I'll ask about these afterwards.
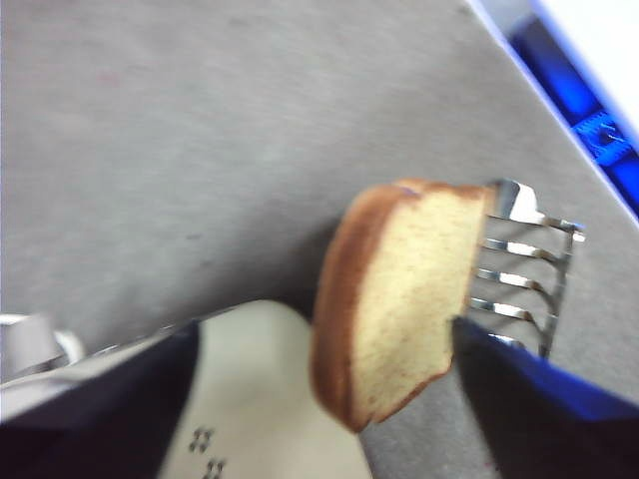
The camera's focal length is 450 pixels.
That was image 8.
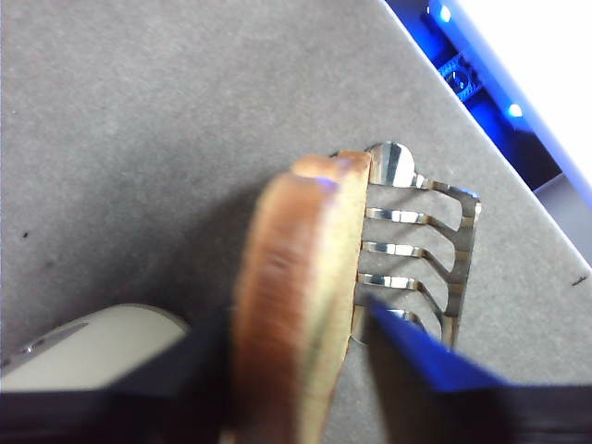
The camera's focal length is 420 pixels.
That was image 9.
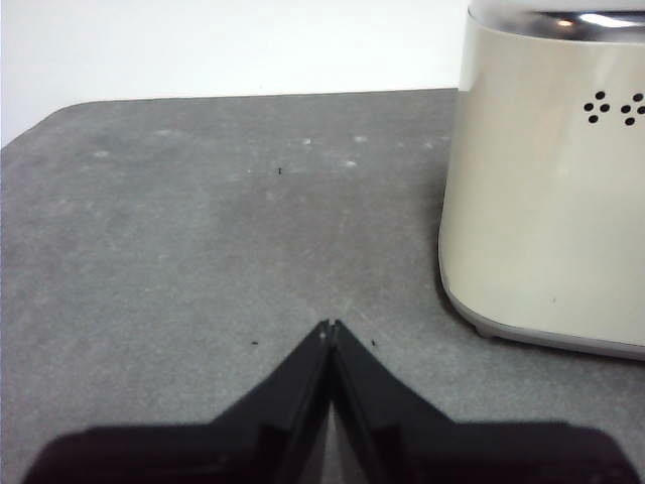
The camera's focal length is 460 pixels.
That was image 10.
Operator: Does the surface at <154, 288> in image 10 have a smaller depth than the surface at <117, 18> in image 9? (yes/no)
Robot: no
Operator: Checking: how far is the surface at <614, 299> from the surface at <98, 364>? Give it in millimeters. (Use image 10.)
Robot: approximately 282 mm
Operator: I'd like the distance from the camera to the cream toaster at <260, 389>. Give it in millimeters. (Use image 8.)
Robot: approximately 228 mm
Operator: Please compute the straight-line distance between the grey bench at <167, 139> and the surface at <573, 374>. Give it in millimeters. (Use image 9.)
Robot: approximately 265 mm
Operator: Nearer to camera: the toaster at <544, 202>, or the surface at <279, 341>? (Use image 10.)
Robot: the toaster at <544, 202>
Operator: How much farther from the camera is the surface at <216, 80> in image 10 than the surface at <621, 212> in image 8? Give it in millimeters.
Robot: 464 mm
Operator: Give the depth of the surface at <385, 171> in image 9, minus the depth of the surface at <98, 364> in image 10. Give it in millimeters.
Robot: -43 mm
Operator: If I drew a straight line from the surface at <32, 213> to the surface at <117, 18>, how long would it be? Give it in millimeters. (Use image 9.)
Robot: approximately 134 mm
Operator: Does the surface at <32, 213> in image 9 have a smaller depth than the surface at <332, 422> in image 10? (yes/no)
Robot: no
